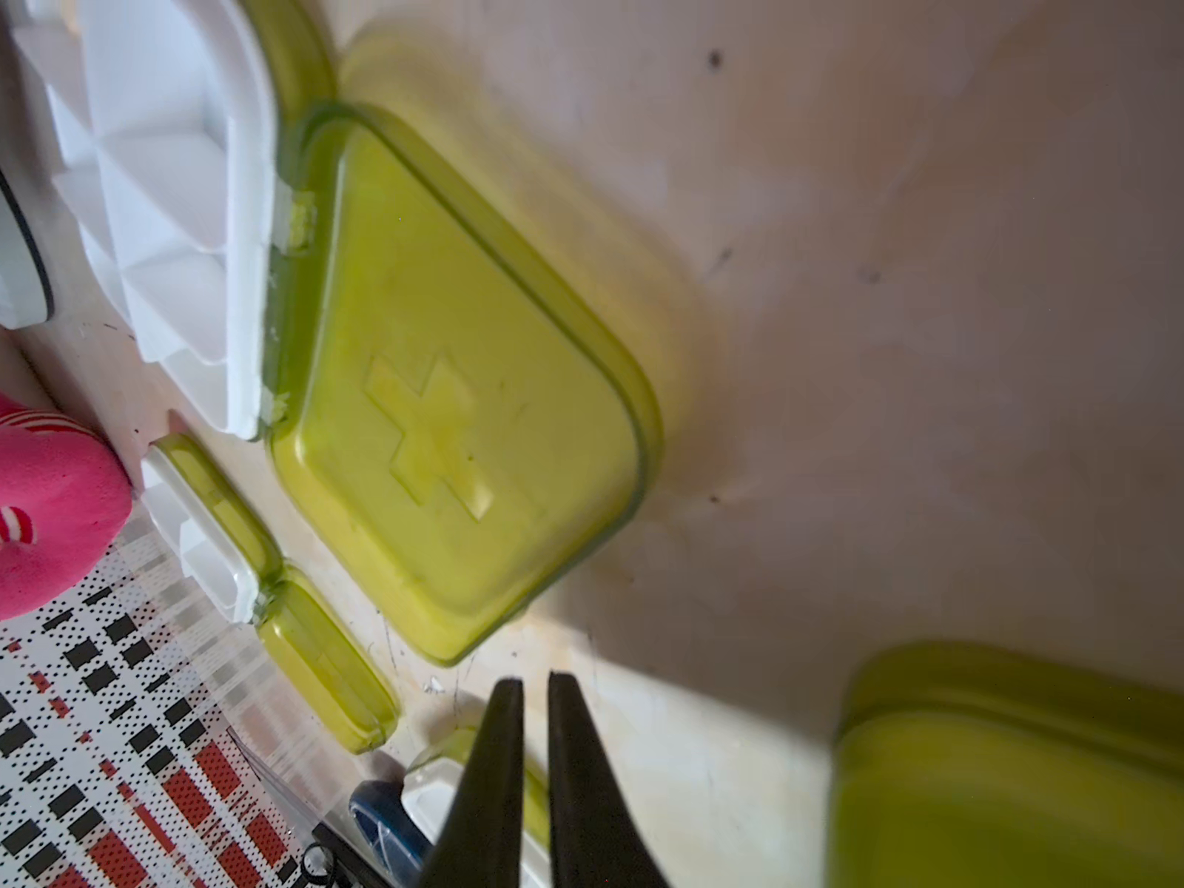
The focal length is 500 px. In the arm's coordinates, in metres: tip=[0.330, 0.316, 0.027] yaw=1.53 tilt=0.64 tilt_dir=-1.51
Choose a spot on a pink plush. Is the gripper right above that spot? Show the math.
Pink plush: at (7, 491)
Going straight down, the gripper lands at: (578, 654)
Error right in the picture ≈ -0.300 m
Error up in the picture ≈ -0.058 m (measured in the arm's xy plane; from this camera angle, the point appears above the landing spot)
Picture right, in the arm's axes = (cos(yaw), sin(yaw)) = (cos(1.53), sin(1.53)) = (0.041, 0.999)
Picture up, in the arm's axes = (-sin(yaw), cos(yaw)) = (-0.999, 0.041)
Move = error right * picture right + error up * picture up = -0.300 * (0.041, 0.999) + (-0.058) * (-0.999, 0.041) = (0.046, -0.302) m
Target = tip + move = (0.330, 0.316) + (0.046, -0.302) = (0.376, 0.014) m
Length of the move = sqrt(0.046^2 + (-0.302)^2) = 0.305 m
Lined up (within 0.02 m)? 0.305 >= 0.02, so no
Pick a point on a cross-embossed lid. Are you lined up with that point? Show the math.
Cross-embossed lid: at (462, 399)
Going straight down, the gripper lands at: (578, 654)
Error right in the picture ≈ -0.025 m
Error up in the picture ≈ 0.052 m
Picture right, in the arm's axes = (cos(yaw), sin(yaw)) = (cos(1.53), sin(1.53)) = (0.041, 0.999)
Picture up, in the arm's axes = (-sin(yaw), cos(yaw)) = (-0.999, 0.041)
Move = error right * picture right + error up * picture up = -0.025 * (0.041, 0.999) + 0.052 * (-0.999, 0.041) = (-0.053, -0.023) m
Target = tip + move = (0.330, 0.316) + (-0.053, -0.023) = (0.277, 0.293) m
Length of the move = sqrt((-0.053)^2 + (-0.023)^2) = 0.058 m
Lined up (within 0.02 m)? 0.058 >= 0.02, so no
